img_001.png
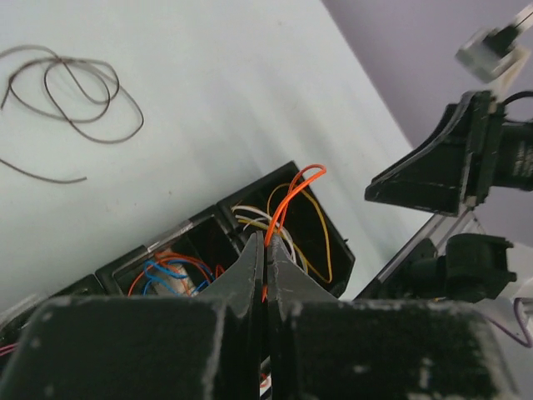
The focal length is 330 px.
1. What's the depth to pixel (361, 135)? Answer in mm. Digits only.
618
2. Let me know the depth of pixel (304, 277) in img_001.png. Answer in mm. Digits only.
93
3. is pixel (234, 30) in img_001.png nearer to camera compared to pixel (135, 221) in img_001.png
nope
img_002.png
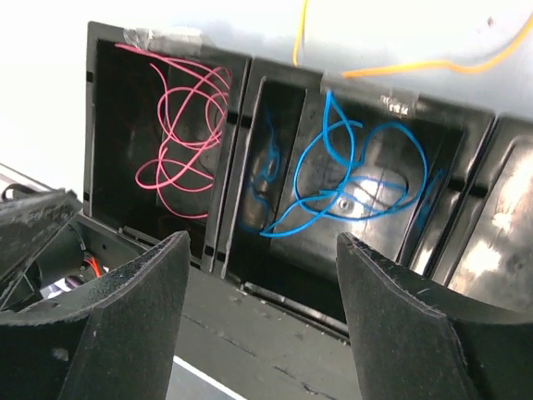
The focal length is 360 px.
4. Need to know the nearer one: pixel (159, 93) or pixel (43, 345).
pixel (43, 345)
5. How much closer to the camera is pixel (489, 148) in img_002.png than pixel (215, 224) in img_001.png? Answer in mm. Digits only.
156
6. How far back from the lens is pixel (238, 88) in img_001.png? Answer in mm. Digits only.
488
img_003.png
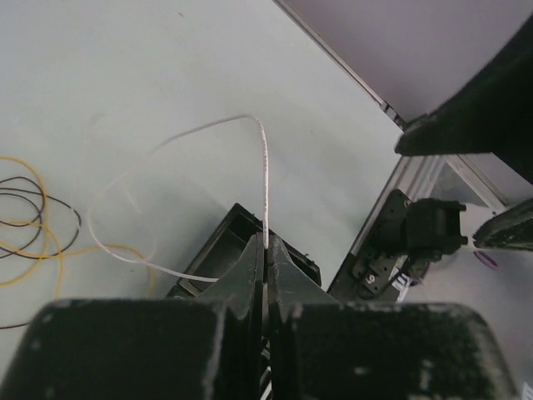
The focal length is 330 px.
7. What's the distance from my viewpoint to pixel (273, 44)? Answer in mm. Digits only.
591
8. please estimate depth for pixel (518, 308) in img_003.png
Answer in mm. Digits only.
682
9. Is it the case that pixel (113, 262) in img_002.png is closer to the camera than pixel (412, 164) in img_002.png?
nope
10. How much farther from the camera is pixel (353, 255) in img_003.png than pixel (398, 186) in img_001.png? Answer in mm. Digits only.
256
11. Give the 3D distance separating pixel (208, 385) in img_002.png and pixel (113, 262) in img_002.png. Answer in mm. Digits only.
168
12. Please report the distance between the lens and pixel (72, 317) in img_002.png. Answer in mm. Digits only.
66
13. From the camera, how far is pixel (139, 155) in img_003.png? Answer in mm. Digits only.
449
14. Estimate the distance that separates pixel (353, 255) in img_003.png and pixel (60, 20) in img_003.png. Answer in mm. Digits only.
562
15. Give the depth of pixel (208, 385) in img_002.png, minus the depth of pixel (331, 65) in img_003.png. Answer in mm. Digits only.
-251
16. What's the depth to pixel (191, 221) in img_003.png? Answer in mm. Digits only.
457
